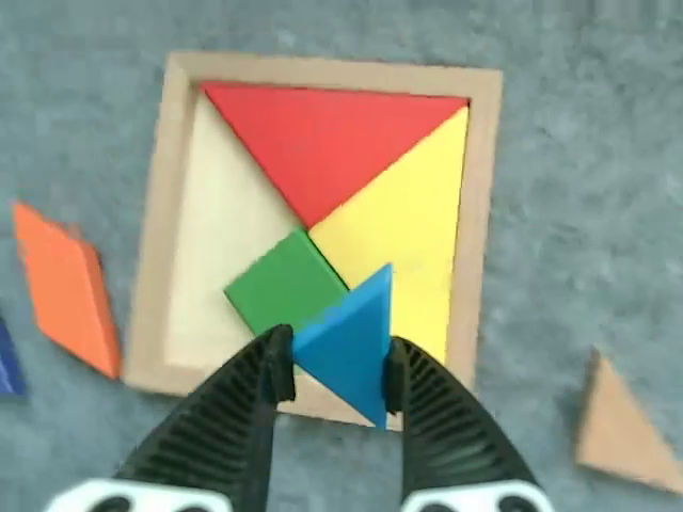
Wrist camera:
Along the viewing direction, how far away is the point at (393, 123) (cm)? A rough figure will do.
Around 16 centimetres.

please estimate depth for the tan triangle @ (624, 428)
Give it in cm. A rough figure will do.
Around 14 centimetres.

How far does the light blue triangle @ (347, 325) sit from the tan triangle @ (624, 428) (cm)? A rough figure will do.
Around 9 centimetres.

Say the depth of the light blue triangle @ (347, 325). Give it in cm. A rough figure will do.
Around 11 centimetres.

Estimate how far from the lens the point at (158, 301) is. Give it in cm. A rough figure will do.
Around 17 centimetres.

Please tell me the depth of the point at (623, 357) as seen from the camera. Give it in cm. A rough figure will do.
Around 15 centimetres.

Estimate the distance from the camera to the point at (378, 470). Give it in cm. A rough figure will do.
Around 16 centimetres.

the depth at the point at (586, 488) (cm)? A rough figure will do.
Around 15 centimetres.

